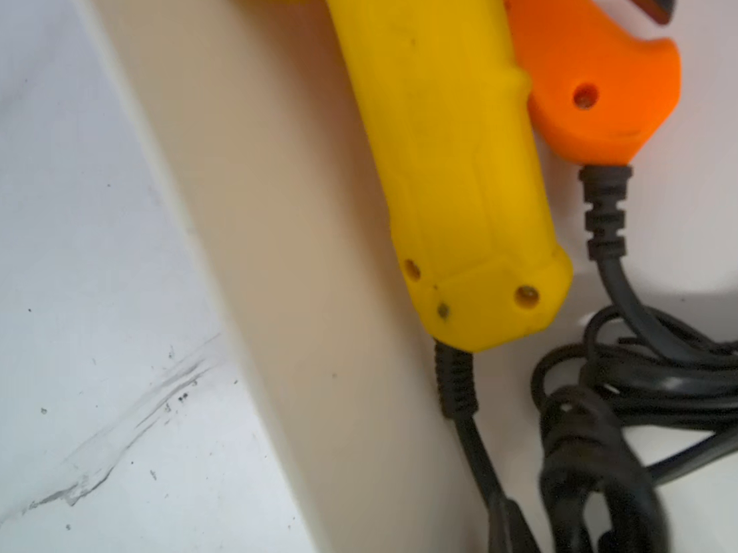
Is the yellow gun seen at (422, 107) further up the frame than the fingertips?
Yes.
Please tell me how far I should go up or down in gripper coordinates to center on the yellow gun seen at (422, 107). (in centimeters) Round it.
Up by 8 centimeters.
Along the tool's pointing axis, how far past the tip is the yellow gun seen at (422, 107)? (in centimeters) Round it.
2 centimeters.
